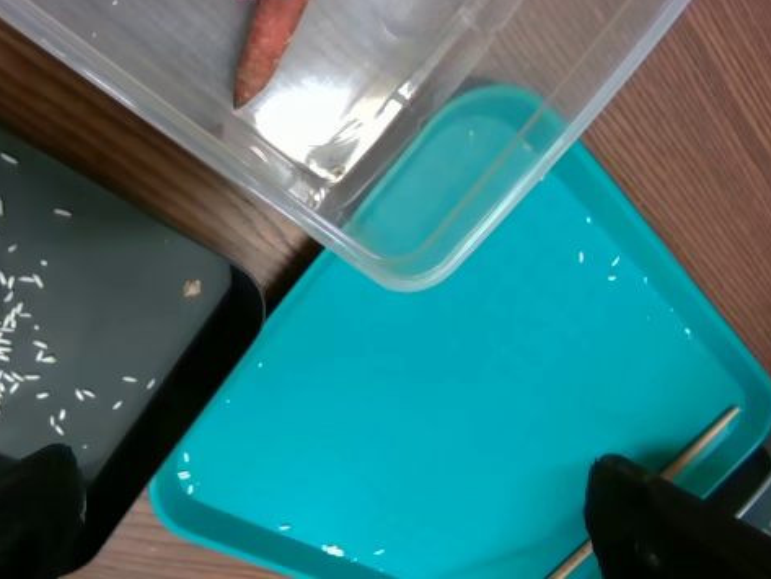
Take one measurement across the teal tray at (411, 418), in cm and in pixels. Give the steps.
True size ≈ 35.1 cm
Opposite edges: (187, 537), (693, 284)
Size in the image = sqrt((693 - 187)^2 + (537 - 284)^2) = 566 px
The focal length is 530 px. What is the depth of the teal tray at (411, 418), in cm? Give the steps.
Distance from the camera = focal length * true size / size in the image = 530 * 35.1 / 566 = 32.9 cm
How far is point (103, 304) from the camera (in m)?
0.248
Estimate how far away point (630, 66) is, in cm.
15.6
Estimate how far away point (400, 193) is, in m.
0.267
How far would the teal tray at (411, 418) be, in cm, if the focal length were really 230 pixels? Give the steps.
Distance from the camera = focal length * true size / size in the image = 230 * 35.1 / 566 = 14.3 cm
